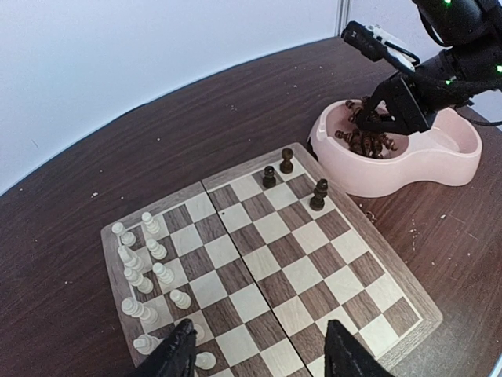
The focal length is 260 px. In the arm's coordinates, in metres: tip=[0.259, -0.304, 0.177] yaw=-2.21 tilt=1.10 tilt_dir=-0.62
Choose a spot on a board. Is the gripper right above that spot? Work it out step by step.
Board: at (269, 267)
Where the gripper would land: (266, 356)
Offset right in the picture: about 0.003 m
Offset up in the picture: about 0.086 m
Picture right, in the arm's axes = (cos(yaw), sin(yaw)) = (cos(-2.21), sin(-2.21)) = (-0.597, -0.803)
Picture up, in the arm's axes = (-sin(yaw), cos(yaw)) = (0.803, -0.597)
Move = offset right * picture right + offset up * picture up = 0.003 * (-0.597, -0.803) + 0.086 * (0.803, -0.597) = (0.067, -0.054) m
Target = tip + move = (0.259, -0.304) + (0.067, -0.054) = (0.326, -0.358) m
Length of the move = sqrt(0.067^2 + (-0.054)^2) = 0.086 m
Lined up (within 0.02 m)? 0.086 >= 0.02, so no
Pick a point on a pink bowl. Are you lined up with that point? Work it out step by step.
Pink bowl: at (443, 155)
Where the gripper would land: (266, 356)
Offset right in the picture: about 0.253 m
Offset up in the picture: about 0.221 m
Picture right, in the arm's axes = (cos(yaw), sin(yaw)) = (cos(-2.21), sin(-2.21)) = (-0.597, -0.803)
Picture up, in the arm's axes = (-sin(yaw), cos(yaw)) = (0.803, -0.597)
Move = offset right * picture right + offset up * picture up = 0.253 * (-0.597, -0.803) + 0.221 * (0.803, -0.597) = (0.026, -0.335) m
Target = tip + move = (0.259, -0.304) + (0.026, -0.335) = (0.285, -0.639) m
Length of the move = sqrt(0.026^2 + (-0.335)^2) = 0.336 m
Lined up (within 0.02 m)? 0.336 >= 0.02, so no
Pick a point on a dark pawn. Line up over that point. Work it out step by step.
Dark pawn: at (321, 188)
Where the gripper would land: (266, 356)
Offset right in the picture: about 0.058 m
Offset up in the picture: about 0.154 m
Picture right, in the arm's axes = (cos(yaw), sin(yaw)) = (cos(-2.21), sin(-2.21)) = (-0.597, -0.803)
Picture up, in the arm's axes = (-sin(yaw), cos(yaw)) = (0.803, -0.597)
Move = offset right * picture right + offset up * picture up = 0.058 * (-0.597, -0.803) + 0.154 * (0.803, -0.597) = (0.089, -0.139) m
Target = tip + move = (0.259, -0.304) + (0.089, -0.139) = (0.348, -0.443) m
Length of the move = sqrt(0.089^2 + (-0.139)^2) = 0.165 m
Lined up before moving (within 0.02 m)? 0.165 >= 0.02, so no
